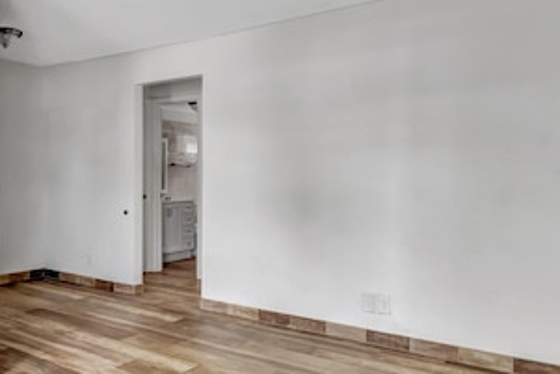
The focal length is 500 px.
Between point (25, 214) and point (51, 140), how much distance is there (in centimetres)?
93

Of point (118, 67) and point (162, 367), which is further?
point (118, 67)

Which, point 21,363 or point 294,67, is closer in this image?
point 21,363

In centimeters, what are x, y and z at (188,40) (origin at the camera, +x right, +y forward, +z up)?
(-87, 460, 137)

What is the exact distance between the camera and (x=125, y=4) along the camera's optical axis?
3.65m

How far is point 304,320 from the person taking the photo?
4186 millimetres

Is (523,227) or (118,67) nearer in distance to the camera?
(523,227)

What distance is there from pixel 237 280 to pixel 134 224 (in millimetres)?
1288

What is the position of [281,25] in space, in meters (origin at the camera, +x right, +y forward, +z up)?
(-0.03, 4.25, 1.34)

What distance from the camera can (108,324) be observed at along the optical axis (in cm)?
394

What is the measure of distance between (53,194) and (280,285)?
2.94 m

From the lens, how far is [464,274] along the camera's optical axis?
145 inches

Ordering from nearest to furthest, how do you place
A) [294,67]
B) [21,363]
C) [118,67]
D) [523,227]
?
[21,363] < [523,227] < [294,67] < [118,67]

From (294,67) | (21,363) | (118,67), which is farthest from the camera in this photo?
(118,67)

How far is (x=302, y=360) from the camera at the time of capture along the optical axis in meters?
3.53

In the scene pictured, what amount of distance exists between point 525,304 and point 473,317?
30 centimetres

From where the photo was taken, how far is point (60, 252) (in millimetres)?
5421

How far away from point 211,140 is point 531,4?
2.45 m

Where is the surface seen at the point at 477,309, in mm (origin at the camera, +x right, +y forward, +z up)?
(1188, 3652, -783)

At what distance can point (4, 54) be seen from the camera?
4.83 meters

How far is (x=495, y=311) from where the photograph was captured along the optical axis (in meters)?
3.61

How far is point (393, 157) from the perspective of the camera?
12.7 ft

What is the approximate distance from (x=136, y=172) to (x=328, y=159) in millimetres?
2020
